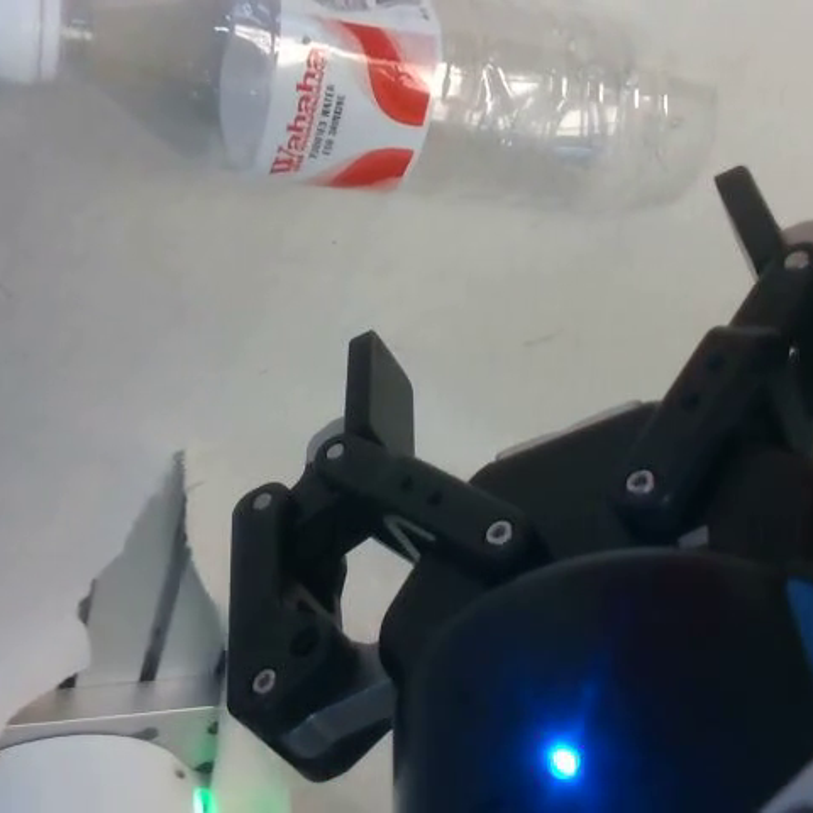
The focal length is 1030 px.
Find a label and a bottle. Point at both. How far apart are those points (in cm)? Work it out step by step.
Label: pixel (348, 114), depth ≈ 29.7 cm
Bottle: pixel (492, 100), depth ≈ 31.1 cm
Difference in the image plane ≈ 4.3 cm
Depth difference = 31.1 − 29.7 = 1.4 cm
Distance = √(difference in the image plane² + depth difference²) = √(4.3² + 1.4²) = 4.5 cm
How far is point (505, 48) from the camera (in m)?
0.31
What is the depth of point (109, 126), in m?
0.34
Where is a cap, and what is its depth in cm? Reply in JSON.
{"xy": [17, 41], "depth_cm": 27.5}
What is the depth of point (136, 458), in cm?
44.2
